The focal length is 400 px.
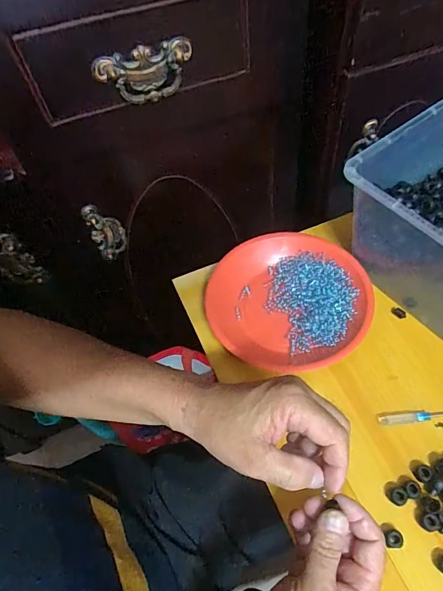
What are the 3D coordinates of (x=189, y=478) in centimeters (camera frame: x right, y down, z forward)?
(-3.6, 20.9, 43.2)

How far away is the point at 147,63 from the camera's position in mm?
413

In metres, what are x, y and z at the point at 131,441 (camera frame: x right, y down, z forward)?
(-0.095, 0.157, 0.420)

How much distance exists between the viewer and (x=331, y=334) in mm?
461

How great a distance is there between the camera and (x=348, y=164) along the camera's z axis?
17.12 inches

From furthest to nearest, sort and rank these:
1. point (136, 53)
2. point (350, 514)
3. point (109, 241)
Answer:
point (109, 241) → point (136, 53) → point (350, 514)

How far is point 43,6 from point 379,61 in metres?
0.335

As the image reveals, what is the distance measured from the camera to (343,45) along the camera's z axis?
460 mm

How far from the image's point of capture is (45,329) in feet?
1.199

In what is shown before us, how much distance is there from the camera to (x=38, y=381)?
343mm

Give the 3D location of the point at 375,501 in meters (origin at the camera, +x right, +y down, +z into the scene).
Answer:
(0.153, 0.205, 0.360)

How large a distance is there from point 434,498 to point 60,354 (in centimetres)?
37.3

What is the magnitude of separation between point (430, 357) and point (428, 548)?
0.690 ft

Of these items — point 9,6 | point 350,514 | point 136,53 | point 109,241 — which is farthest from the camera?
point 109,241

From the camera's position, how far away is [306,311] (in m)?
0.488

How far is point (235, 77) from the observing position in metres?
0.462

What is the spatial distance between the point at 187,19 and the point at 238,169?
185 mm

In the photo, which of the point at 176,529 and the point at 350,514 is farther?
the point at 176,529

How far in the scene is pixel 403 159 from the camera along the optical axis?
0.479m

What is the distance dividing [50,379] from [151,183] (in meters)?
0.286

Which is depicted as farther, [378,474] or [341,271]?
[341,271]

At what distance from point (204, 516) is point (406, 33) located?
57.1 cm
